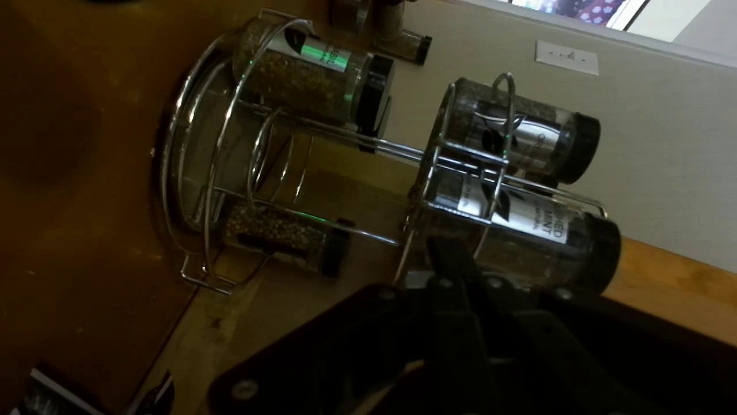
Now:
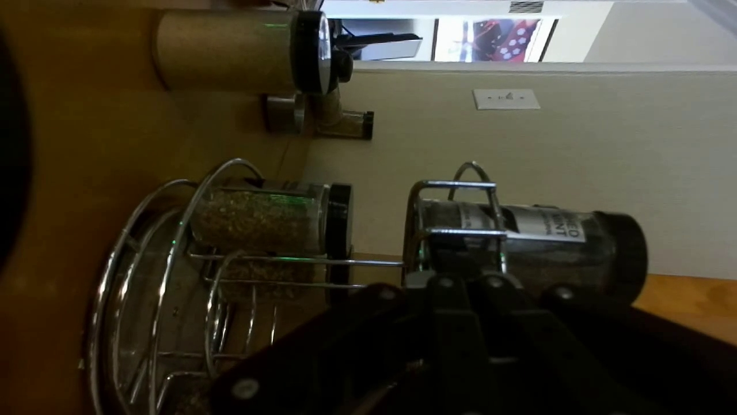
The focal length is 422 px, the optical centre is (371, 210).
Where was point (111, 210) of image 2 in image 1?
[194, 40]
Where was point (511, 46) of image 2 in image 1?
[593, 13]
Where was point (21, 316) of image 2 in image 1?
[121, 95]
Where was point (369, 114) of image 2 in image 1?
[427, 39]
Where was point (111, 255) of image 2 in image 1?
[188, 77]
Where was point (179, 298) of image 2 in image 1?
[229, 136]
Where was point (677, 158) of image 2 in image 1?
[718, 156]
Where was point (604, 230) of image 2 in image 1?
moved
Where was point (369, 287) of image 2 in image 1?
on the gripper
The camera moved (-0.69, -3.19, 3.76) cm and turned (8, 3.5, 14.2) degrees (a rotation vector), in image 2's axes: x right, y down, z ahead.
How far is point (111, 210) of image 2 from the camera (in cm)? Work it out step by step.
In image 1: (194, 40)
Lens distortion: small
With the camera's turn undone = (194, 40) rotated by (-8, -3.5, -14.2) degrees = (141, 151)
Disparity in y = 151 − 210 = -59 px
Pixels from centre = 151 − 210 = -59 px
Depth = (focal length × move down − pixels from centre × move ahead) ÷ disparity = (422 × (-3.19) − (-59) × 3.76) ÷ (-59) = (-1346.18 − (-221.84)) ÷ (-59) = -1124.34 ÷ (-59) = 19.1 cm
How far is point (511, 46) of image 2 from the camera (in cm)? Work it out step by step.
In image 1: (593, 13)
Lens distortion: small
With the camera's turn undone = (593, 13) rotated by (-8, -3.5, -14.2) degrees = (506, 44)
Disparity in x = 506 − 511 = -5 px, too small to triangulate
Estimated depth ≈ 255.6 cm
